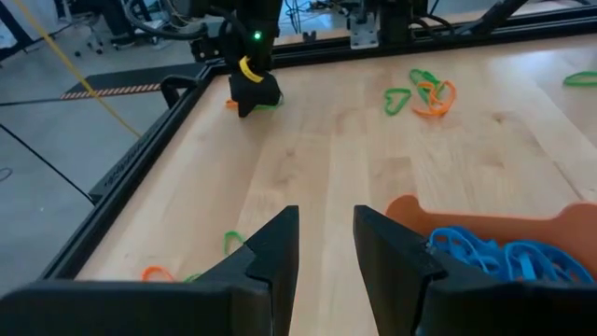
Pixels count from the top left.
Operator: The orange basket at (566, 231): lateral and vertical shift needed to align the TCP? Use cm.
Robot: right: 18.5 centimetres, down: 6.2 centimetres
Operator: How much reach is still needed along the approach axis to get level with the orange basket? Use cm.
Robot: 9.6 centimetres
